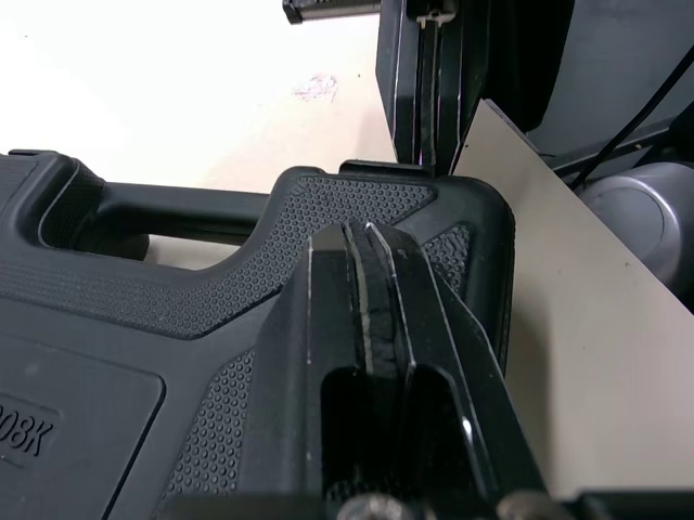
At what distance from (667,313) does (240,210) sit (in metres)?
0.145

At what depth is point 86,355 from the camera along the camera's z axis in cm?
10.7

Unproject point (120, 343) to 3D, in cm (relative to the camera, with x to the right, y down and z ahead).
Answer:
(-5.7, 2.1, 10.7)

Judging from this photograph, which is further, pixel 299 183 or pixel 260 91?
pixel 260 91

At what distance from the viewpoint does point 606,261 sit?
0.153 m

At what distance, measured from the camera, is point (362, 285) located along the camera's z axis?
6.8cm

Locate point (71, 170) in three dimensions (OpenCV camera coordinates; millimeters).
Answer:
(-101, -32, 153)

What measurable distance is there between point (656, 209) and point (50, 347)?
0.292m

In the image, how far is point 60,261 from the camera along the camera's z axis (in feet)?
0.421

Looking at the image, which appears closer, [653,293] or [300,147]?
[653,293]

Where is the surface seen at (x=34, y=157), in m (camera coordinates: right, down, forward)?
(-0.115, -0.037, 0.154)

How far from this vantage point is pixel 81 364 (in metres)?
0.105

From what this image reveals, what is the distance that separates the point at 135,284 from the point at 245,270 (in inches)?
1.32

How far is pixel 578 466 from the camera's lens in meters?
0.116

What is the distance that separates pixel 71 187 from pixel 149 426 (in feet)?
0.341

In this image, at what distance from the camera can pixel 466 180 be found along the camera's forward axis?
115 mm

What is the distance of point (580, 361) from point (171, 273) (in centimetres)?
12.6

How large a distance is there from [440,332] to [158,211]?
0.131m

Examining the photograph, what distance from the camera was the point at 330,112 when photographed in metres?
0.248

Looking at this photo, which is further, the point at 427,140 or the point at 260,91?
the point at 260,91

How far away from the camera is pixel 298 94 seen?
0.268 m
